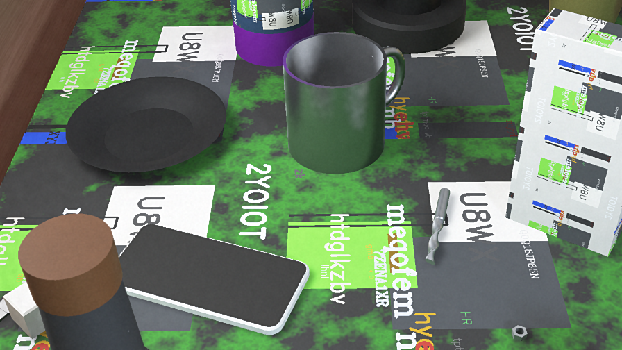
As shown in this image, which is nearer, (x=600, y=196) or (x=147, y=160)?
(x=600, y=196)

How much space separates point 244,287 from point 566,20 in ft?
1.016

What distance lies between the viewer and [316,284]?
65.4 cm

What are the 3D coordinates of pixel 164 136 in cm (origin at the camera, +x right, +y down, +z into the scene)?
(-14.1, -3.7, 80.1)

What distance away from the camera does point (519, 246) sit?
0.678 m

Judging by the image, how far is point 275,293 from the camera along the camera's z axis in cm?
63.7

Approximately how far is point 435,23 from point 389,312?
37.6 cm

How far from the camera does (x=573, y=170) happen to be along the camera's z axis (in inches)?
25.05

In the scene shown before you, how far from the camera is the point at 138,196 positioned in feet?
2.431

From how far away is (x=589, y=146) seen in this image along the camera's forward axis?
61.7 cm

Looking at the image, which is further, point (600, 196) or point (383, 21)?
point (383, 21)

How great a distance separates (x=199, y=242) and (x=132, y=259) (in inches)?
2.19

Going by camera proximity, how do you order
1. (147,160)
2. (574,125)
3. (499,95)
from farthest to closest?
(499,95), (147,160), (574,125)

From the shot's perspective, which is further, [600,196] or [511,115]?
[511,115]

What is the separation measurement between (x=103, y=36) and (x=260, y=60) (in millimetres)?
198

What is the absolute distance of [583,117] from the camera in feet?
1.985

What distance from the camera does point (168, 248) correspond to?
0.679 metres

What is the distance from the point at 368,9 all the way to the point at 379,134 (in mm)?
215

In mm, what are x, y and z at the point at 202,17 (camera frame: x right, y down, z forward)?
(-128, -185, 982)

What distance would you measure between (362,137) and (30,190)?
0.992 ft

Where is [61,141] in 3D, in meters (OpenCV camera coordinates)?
(-0.242, -0.033, 0.807)

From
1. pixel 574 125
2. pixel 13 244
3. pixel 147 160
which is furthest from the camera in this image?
pixel 147 160

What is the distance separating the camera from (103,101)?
2.722 feet
